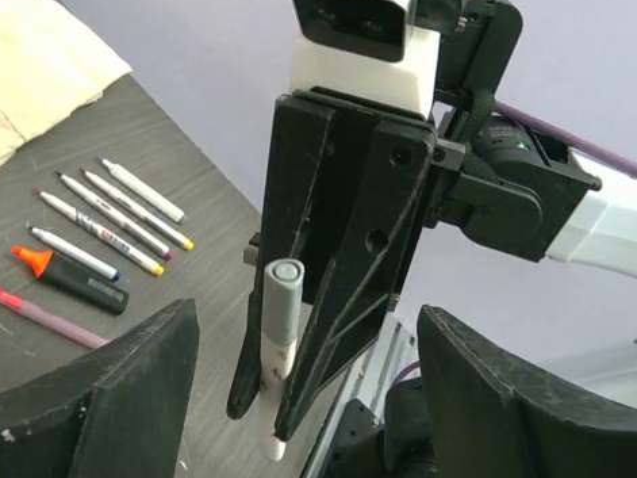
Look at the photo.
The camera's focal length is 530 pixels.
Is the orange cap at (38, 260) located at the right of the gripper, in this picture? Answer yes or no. no
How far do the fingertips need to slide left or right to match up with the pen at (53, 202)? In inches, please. 9.2 inches left
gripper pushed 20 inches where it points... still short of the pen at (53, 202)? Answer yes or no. no
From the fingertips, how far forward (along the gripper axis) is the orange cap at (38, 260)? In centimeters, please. 17.8 centimeters
